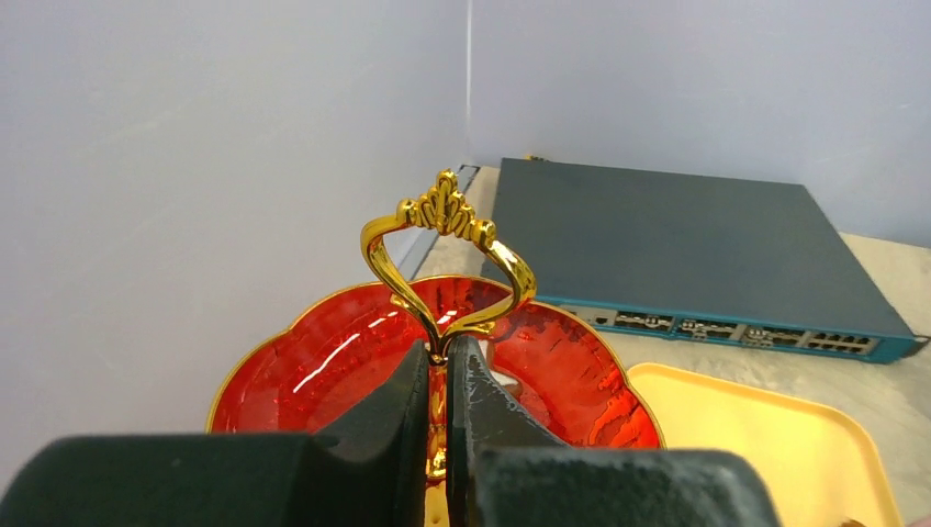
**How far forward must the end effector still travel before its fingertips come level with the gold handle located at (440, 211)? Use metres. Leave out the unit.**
0.013

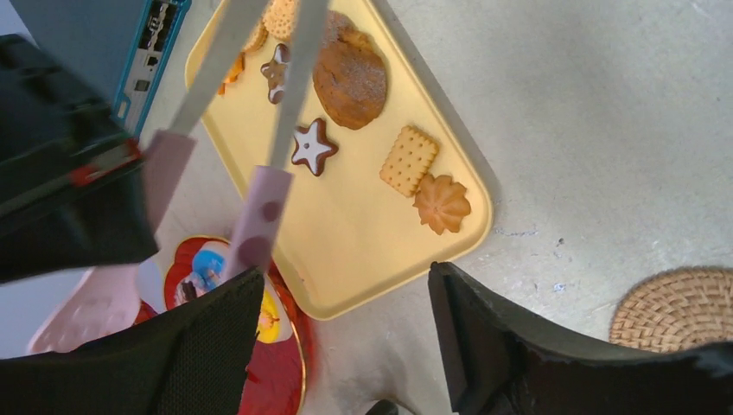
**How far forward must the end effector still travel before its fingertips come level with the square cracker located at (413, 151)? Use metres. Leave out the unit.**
0.135

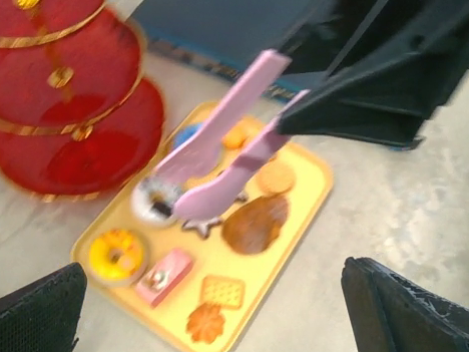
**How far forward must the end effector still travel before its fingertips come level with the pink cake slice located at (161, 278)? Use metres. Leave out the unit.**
0.169

